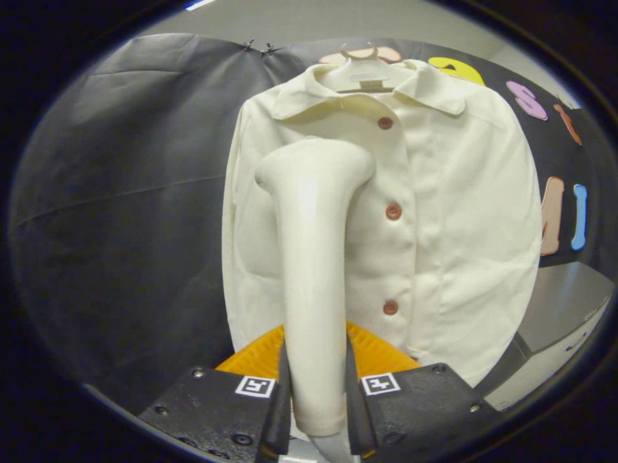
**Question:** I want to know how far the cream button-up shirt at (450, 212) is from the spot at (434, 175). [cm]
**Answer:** 4.1 centimeters.

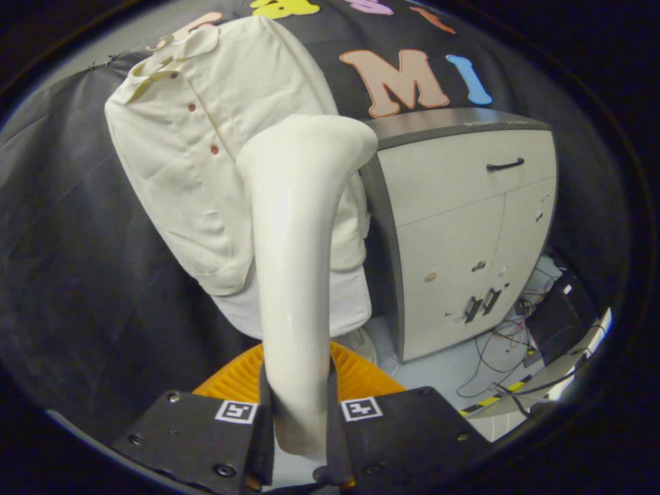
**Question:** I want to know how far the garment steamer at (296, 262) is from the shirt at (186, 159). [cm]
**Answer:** 33.2 centimeters.

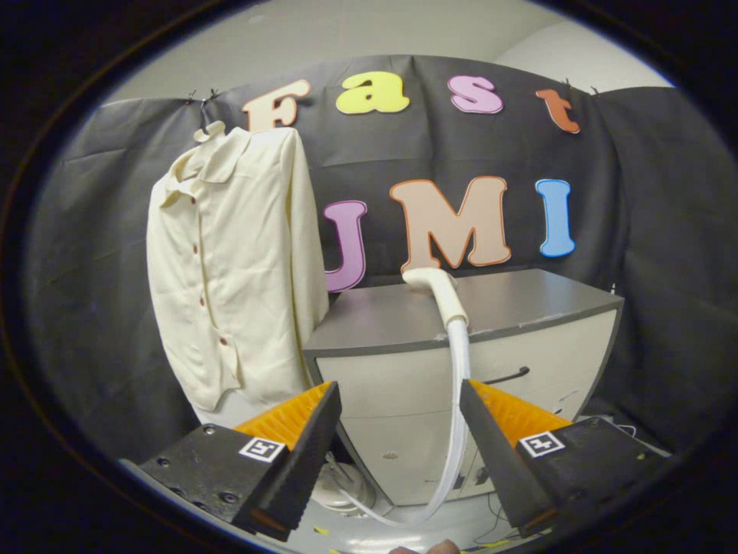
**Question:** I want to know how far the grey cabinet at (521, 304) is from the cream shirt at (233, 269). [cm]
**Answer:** 47.7 centimeters.

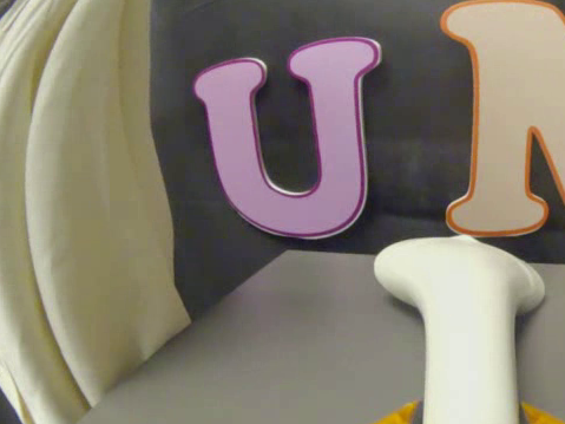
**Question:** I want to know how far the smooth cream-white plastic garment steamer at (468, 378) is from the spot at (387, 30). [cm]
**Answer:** 41.6 centimeters.

